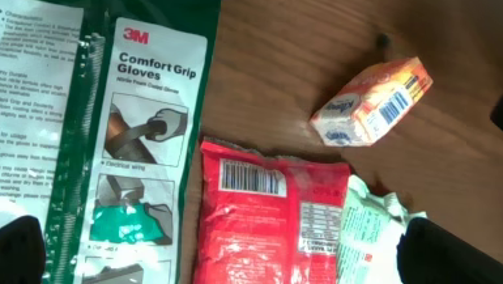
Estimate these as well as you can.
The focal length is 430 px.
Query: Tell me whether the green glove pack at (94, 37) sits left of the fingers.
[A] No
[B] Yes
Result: [B] Yes
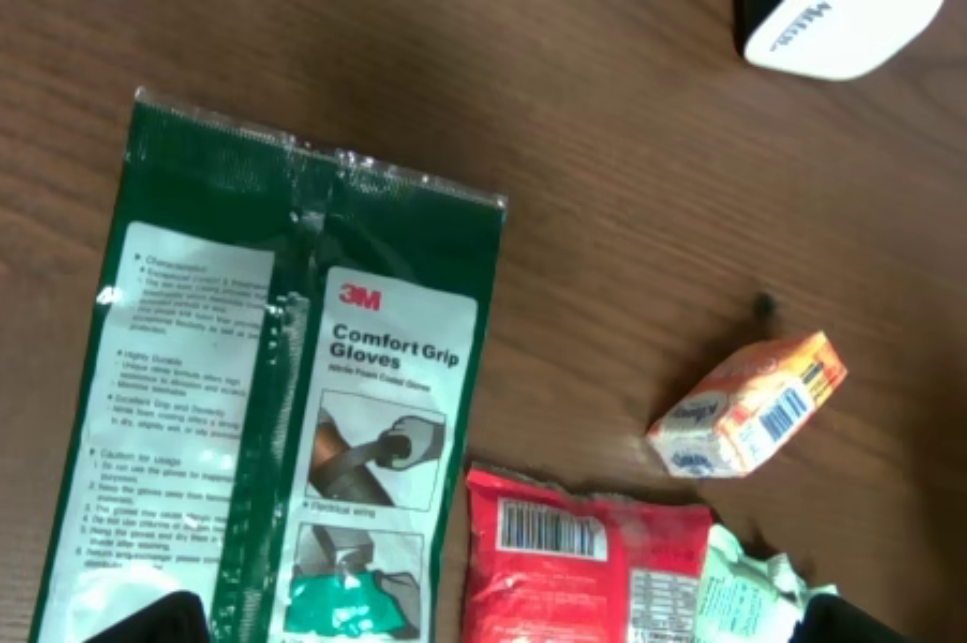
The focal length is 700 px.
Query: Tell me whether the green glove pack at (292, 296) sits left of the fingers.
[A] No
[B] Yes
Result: [B] Yes
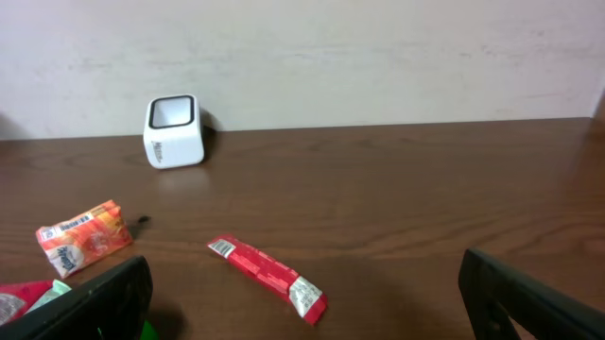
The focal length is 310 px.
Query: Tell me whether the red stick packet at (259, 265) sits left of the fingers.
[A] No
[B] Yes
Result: [B] Yes
